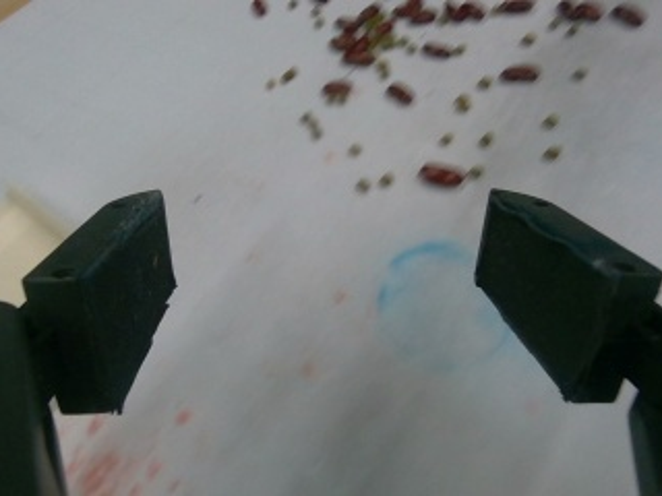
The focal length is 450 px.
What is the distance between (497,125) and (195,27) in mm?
200

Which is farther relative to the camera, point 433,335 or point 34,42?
point 34,42

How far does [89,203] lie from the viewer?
211 millimetres

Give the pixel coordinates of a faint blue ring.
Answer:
[433,300]

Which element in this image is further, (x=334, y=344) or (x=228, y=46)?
(x=228, y=46)

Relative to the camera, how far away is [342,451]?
13.9 centimetres

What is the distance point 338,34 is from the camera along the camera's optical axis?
0.256 metres

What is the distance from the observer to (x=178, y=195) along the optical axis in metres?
0.206

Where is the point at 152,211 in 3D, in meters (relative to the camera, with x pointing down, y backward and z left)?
(-0.008, -0.097, 0.040)

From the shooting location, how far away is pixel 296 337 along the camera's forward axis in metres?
0.161

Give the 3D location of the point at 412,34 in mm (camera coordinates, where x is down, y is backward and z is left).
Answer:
(-116, -246, -44)

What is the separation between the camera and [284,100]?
0.232 m

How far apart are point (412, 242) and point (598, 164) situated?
0.268ft

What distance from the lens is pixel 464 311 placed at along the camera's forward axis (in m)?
0.159

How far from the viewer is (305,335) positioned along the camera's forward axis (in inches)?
6.35

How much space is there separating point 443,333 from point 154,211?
4.09 inches

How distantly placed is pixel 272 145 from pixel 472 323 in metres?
0.123

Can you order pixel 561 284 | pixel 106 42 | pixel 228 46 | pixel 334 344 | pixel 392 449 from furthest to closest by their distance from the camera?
pixel 106 42
pixel 228 46
pixel 334 344
pixel 392 449
pixel 561 284
